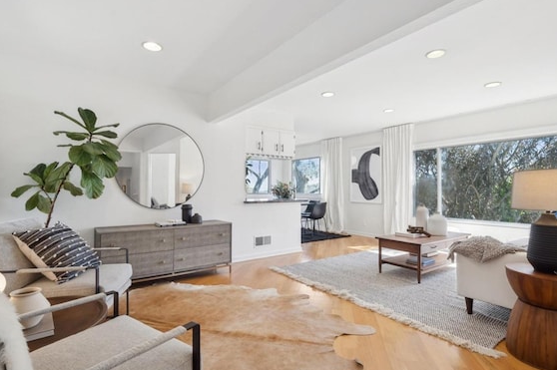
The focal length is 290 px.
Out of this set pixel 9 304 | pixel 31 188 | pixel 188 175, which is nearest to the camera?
pixel 9 304

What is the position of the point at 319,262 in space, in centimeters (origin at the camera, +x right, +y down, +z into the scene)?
(61, 114, 415)

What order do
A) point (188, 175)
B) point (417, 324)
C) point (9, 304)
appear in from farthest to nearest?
1. point (188, 175)
2. point (417, 324)
3. point (9, 304)

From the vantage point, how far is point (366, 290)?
3023 mm

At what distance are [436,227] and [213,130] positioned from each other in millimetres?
3280

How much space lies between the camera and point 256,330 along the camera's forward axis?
2.16 metres

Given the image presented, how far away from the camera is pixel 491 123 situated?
4.72m

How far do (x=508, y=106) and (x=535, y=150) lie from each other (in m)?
0.79

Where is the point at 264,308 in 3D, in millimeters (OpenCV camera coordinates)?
(-128, 1120, 2574)

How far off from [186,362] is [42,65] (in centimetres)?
353

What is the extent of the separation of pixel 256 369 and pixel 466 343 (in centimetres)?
147

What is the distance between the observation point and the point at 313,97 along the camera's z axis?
13.5ft

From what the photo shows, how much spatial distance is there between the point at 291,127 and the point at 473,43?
2890 mm

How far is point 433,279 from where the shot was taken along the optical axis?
10.9 ft

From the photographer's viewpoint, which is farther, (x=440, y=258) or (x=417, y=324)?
(x=440, y=258)

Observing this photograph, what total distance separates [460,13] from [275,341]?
2.75 m

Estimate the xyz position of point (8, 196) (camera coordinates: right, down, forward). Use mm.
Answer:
(-2698, 124, 2923)

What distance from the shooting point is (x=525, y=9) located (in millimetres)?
2077

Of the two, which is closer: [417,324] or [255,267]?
[417,324]

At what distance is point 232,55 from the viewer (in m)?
2.87

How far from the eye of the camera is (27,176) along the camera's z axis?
2.98 metres

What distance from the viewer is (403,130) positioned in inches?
226

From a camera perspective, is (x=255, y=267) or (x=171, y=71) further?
(x=255, y=267)
